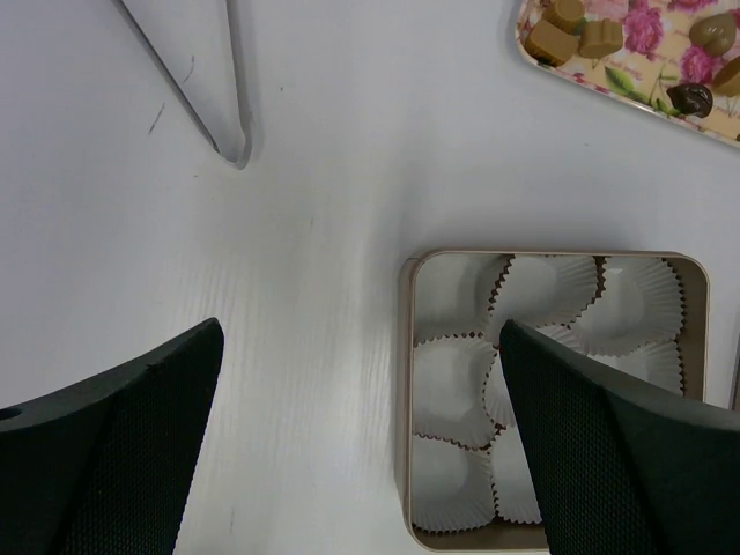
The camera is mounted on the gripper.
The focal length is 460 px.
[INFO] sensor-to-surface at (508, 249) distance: 29.8 cm.
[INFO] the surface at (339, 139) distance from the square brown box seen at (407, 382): 16.9 cm.
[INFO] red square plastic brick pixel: Not in the image.
